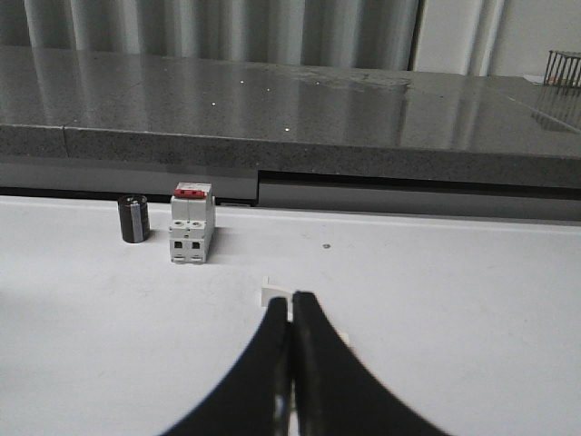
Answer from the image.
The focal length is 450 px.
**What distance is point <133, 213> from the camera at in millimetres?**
471 millimeters.

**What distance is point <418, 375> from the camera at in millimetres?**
345 millimeters.

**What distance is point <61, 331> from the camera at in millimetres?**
365 millimeters.

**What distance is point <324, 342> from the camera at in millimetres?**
88 millimeters.

